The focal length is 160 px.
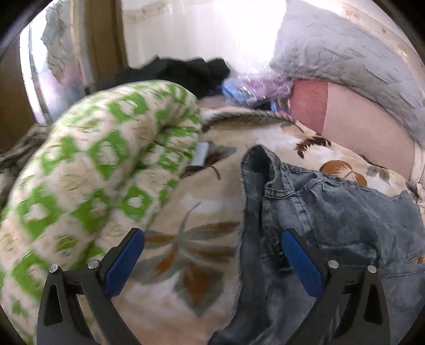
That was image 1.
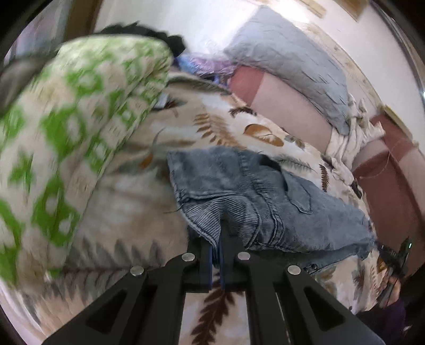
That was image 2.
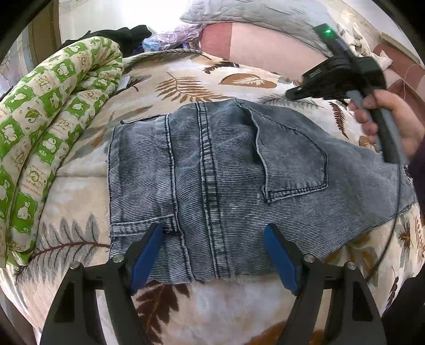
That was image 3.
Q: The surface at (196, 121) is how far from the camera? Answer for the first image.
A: approximately 261 millimetres
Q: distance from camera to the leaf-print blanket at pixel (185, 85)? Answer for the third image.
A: approximately 308 millimetres
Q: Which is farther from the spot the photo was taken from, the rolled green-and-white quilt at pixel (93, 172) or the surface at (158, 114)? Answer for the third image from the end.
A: the surface at (158, 114)
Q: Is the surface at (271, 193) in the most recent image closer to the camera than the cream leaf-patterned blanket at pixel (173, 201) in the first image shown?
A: yes
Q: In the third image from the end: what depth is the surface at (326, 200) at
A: approximately 181 millimetres
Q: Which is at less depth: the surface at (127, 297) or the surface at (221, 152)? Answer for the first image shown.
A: the surface at (127, 297)
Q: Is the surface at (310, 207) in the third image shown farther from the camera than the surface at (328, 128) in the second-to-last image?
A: no
